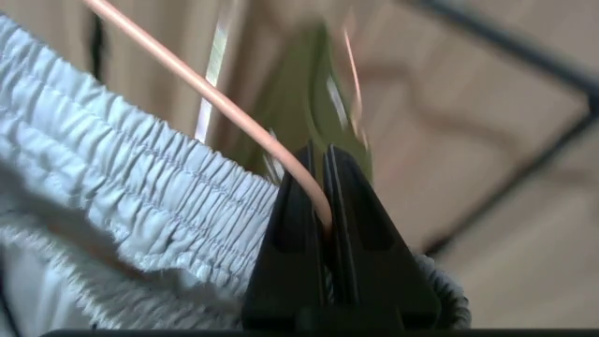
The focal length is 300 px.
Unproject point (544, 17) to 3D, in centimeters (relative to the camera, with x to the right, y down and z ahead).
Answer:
(38.0, -23.3, 45.7)

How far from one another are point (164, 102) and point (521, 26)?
2.491 ft

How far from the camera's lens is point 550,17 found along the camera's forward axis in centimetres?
45.6

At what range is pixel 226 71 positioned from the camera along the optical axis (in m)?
0.681

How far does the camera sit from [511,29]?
47.5 cm

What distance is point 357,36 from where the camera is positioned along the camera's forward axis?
543mm

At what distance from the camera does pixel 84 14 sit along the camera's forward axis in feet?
2.215

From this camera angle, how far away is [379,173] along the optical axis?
720 millimetres

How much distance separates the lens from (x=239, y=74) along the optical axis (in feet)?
2.232

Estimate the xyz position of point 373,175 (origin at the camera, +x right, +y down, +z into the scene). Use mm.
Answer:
(186, 14, 732)

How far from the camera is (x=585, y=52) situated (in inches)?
18.32

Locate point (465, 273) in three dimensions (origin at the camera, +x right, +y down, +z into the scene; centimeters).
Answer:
(47.7, 29.4, 84.8)

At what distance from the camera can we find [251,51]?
0.640 metres
